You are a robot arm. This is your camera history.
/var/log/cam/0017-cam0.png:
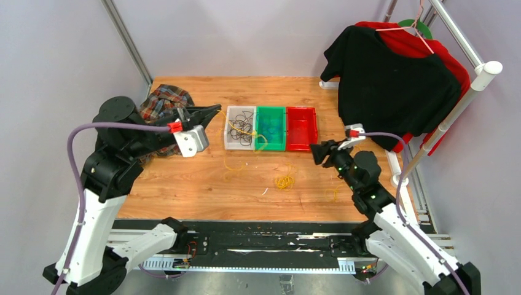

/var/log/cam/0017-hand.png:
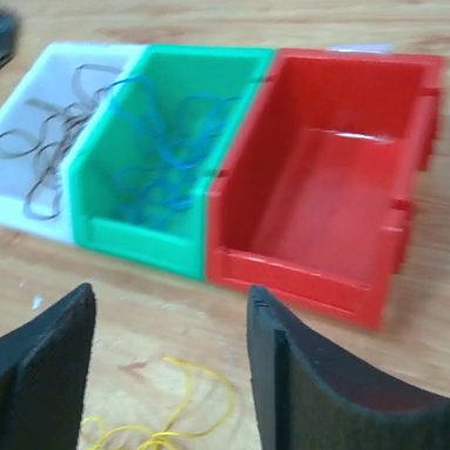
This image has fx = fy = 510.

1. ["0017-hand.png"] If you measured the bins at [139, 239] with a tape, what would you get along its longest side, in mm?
The length of the bins at [139, 239] is about 181 millimetres.
